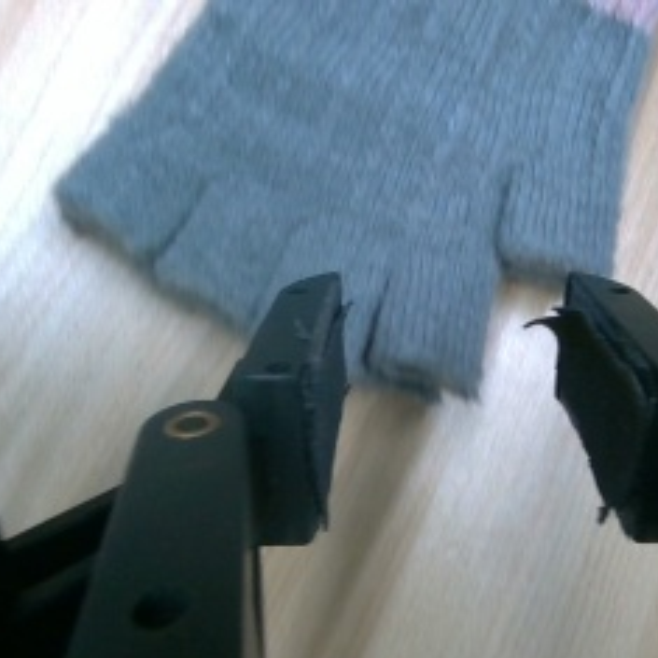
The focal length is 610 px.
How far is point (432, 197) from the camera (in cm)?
15.3
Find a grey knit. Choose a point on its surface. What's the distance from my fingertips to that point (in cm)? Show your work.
Where the fingertips would meet: at (466, 376), depth ≈ 11.4 cm
Grey knit: at (376, 141), depth ≈ 15.2 cm
Ahead = object depth − fingertip depth = 15.2 − 11.4 = 3.8 cm
Right of the fingertips ≈ -1.9 cm
Down from the fingertips ≈ -5.6 cm
Total distance = √(ahead² + right² + down²) = √(3.8² + (-1.9)² + (-5.6)²) = 7.0 cm
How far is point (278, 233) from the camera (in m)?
0.143
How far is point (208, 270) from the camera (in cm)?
13.7
